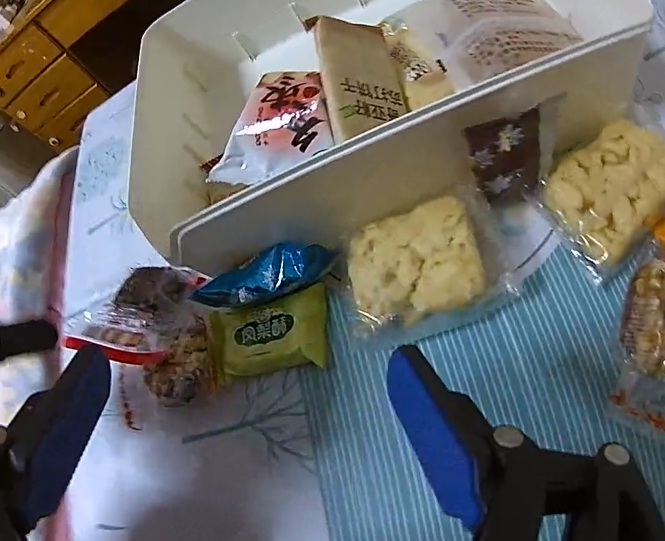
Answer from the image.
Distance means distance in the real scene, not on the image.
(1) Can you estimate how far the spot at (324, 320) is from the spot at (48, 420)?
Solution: 17.9 cm
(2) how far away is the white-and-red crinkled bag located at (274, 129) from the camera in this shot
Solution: 23.4 cm
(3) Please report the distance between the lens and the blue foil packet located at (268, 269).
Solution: 22.1 cm
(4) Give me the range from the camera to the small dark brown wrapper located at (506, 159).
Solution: 19.1 cm
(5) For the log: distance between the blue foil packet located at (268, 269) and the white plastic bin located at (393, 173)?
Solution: 8.2 cm
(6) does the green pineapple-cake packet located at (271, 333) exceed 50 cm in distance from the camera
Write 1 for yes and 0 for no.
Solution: 0
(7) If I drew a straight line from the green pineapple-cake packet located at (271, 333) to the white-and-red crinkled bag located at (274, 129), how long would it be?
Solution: 11.7 cm
